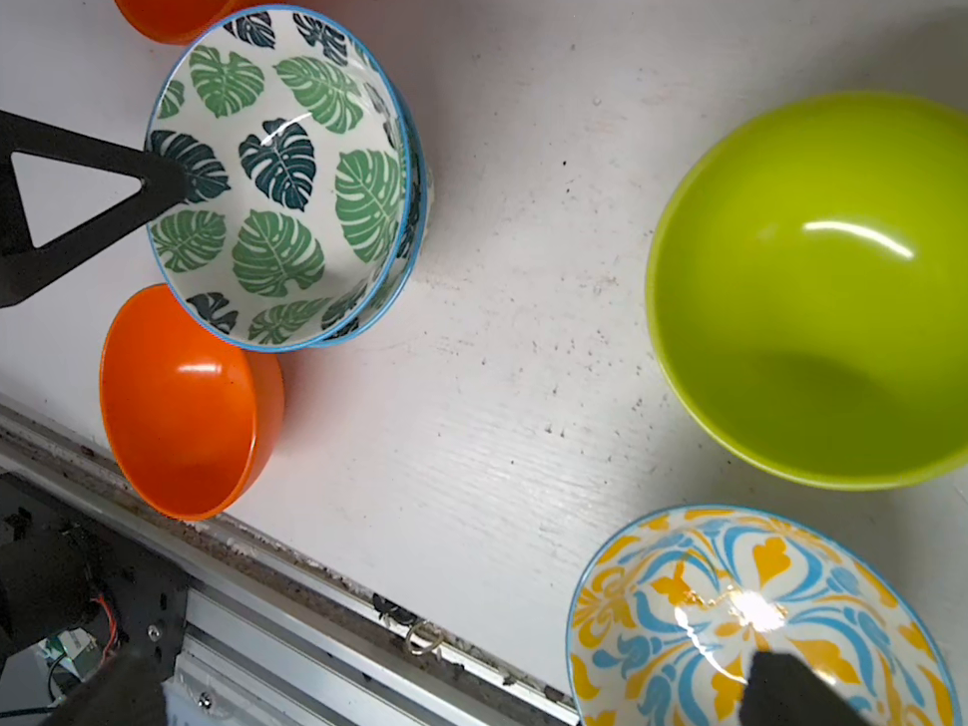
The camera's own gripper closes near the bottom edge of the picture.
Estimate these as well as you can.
Q: How much left-right adjustment before the fingers are lined up with the lime green bowl near (858, 257)? Measure in mm. A rough figure will do. Reply in plain English.
A: Probably 142 mm to the right.
Q: How far ahead of your fingertips is the lime green bowl near (858, 257), counting only the way the gripper faces? Measure in mm. A rough figure will do. Reply in plain English.
A: I'd say 157 mm.
